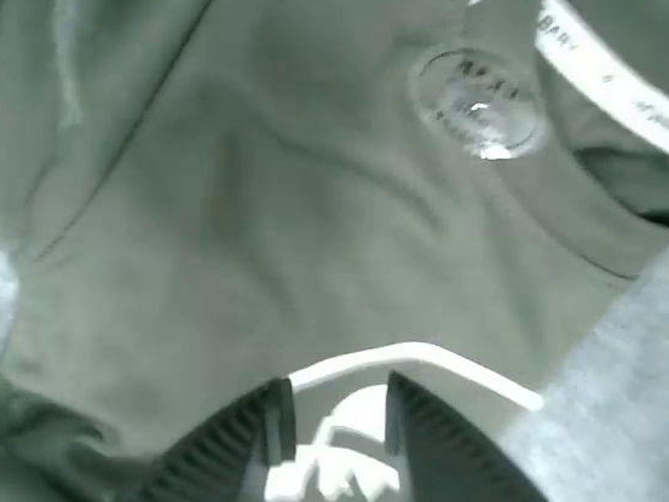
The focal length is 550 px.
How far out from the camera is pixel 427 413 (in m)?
0.103

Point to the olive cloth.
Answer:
[252, 207]

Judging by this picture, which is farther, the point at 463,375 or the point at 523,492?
the point at 463,375

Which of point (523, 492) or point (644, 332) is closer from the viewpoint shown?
point (523, 492)

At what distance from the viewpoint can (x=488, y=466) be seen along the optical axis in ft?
0.289

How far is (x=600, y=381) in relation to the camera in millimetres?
173

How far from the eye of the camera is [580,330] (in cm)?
16.2

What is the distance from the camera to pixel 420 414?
102mm

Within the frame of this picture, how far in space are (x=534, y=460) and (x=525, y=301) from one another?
7.6 cm

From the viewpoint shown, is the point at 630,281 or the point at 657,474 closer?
the point at 630,281

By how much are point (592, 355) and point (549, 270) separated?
35 mm

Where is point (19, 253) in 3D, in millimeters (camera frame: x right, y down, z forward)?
(-101, 1, 176)

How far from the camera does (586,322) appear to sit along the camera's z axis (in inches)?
6.30

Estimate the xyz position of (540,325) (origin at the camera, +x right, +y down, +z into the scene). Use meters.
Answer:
(0.060, 0.022, 0.161)

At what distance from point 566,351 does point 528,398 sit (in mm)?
23

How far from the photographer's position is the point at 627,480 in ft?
0.687

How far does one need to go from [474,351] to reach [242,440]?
92mm

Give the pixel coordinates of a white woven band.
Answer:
(624, 85)

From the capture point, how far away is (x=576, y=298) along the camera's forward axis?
0.155 meters
